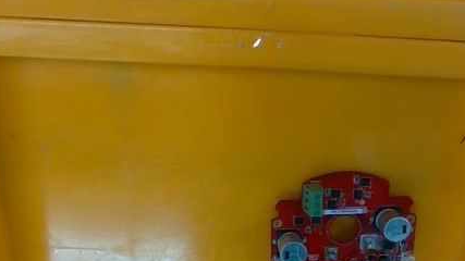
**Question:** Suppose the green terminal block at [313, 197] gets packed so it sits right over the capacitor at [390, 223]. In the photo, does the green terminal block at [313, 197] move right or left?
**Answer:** right

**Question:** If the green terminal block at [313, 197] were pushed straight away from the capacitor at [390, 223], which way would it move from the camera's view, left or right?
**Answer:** left

